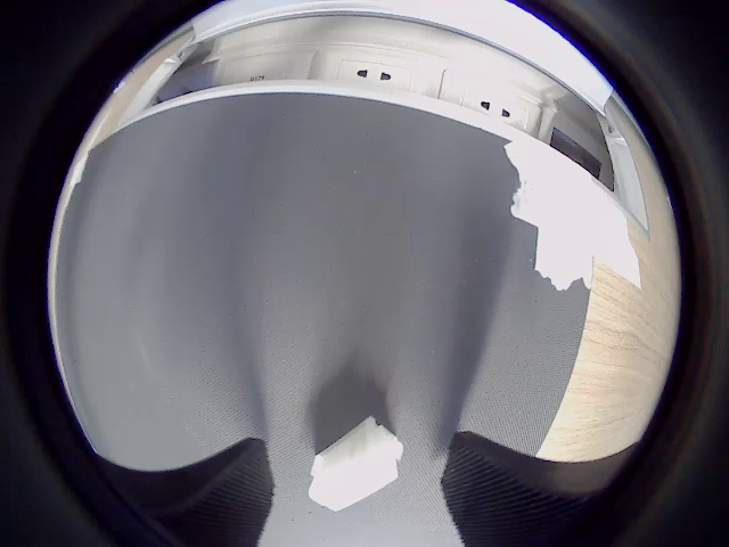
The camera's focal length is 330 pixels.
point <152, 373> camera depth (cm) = 8.5
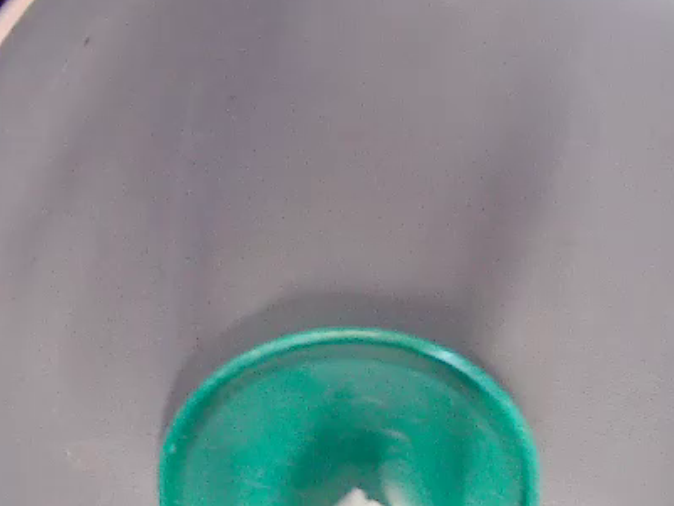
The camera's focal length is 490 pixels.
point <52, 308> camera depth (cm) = 9.7
